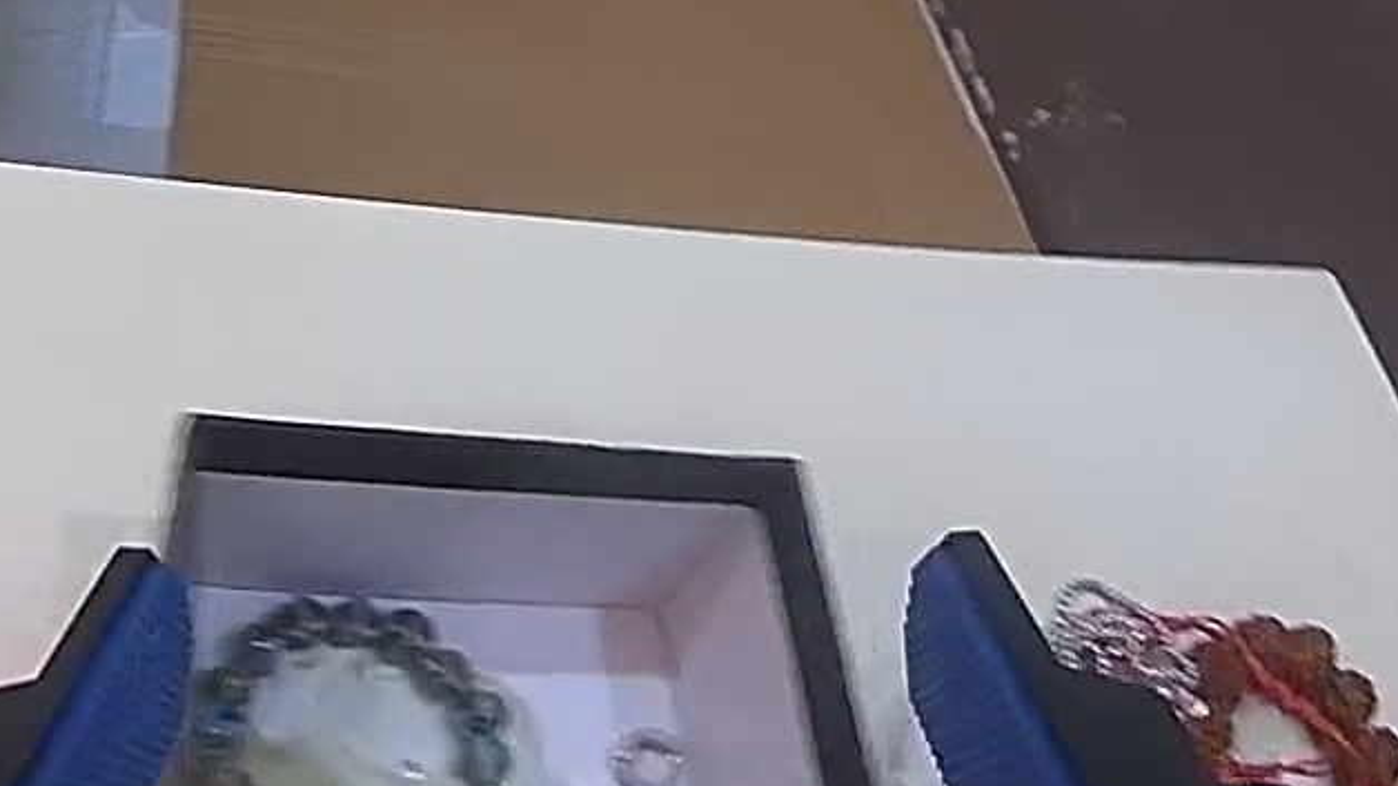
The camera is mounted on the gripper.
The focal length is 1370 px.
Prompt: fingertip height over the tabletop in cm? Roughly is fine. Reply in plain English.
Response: The tips are 12 centimetres up.

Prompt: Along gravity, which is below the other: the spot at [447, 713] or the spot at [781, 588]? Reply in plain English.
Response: It's the spot at [447, 713].

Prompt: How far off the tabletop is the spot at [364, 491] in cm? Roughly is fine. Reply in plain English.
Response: Its height is 4 centimetres.

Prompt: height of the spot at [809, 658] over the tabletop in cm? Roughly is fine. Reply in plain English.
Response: It's 5 centimetres up.

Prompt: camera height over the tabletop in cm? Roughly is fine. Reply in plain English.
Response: The camera is at 24 centimetres.

